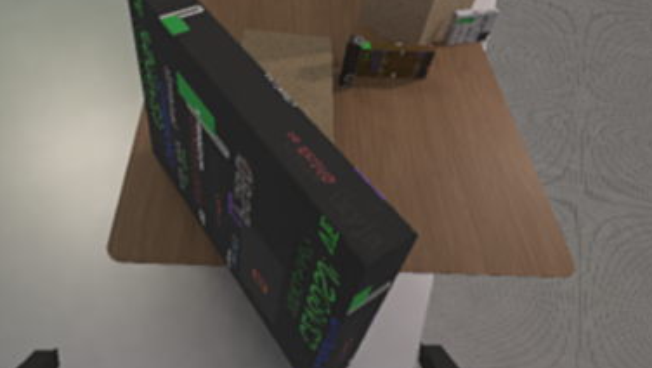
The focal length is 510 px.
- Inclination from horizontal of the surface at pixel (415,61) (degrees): 90°
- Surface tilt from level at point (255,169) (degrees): 90°
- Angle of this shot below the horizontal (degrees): 52°
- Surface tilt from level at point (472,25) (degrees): 90°
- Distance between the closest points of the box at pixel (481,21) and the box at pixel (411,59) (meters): 0.063 m
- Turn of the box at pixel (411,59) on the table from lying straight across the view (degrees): 5°
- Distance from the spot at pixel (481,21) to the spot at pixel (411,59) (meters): 0.114 m
